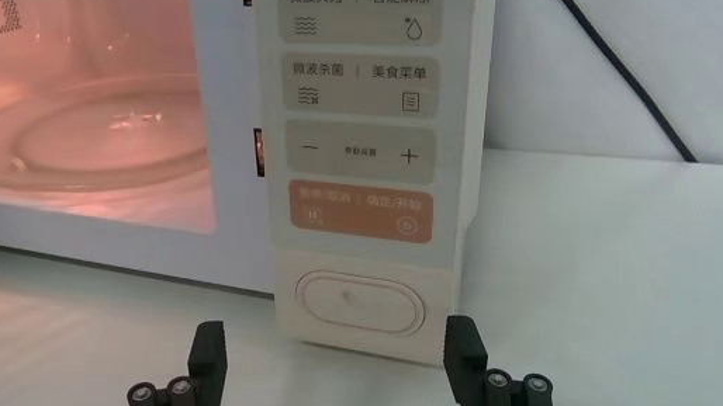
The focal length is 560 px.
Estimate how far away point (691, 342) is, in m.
0.28
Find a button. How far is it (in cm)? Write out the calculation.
Pixel: (373, 304)
Endpoints: (298, 291), (424, 313)
Apparent size = √((424 - 298)² + (313 - 291)²) = 128 px
Actual size ≈ 5.7 cm
Distance from the camera = focal length × actual size / apparent size = 560 × 5.7 / 128 = 24.9 cm
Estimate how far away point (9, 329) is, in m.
0.30
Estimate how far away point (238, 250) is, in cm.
25.8
